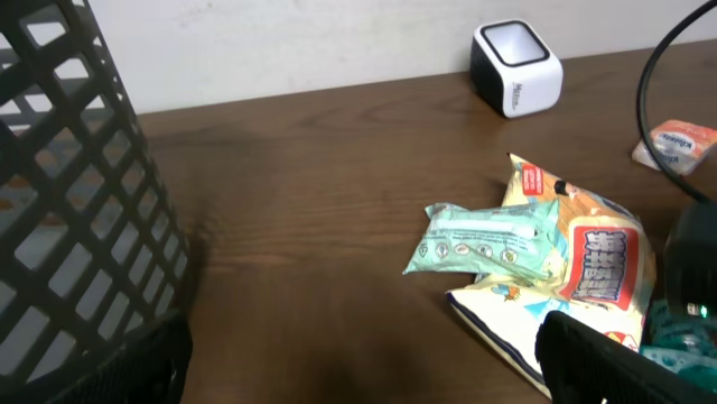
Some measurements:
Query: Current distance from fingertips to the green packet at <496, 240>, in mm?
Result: That's about 215 mm.
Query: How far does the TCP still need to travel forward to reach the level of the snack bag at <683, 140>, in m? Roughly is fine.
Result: That'd be 0.29 m.
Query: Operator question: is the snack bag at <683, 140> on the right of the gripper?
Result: Yes.
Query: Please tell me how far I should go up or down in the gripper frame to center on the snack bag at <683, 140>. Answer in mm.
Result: The gripper should go 33 mm down.
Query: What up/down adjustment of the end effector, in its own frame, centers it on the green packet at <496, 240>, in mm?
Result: Go 79 mm down.
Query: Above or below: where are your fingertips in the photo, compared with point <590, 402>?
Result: In the photo, the fingertips are above point <590, 402>.
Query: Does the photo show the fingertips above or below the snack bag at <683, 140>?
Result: The fingertips appear below the snack bag at <683, 140> in the photo.
